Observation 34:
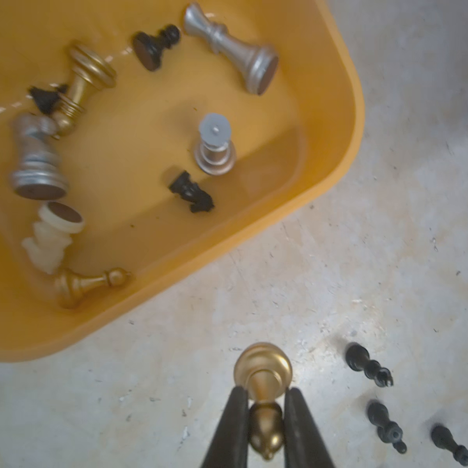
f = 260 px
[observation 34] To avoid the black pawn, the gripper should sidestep right.
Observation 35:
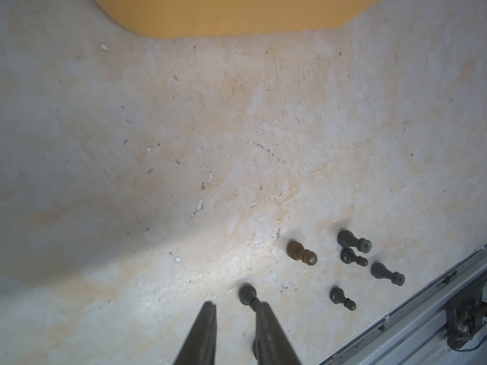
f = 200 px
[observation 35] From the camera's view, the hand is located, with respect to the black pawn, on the left.
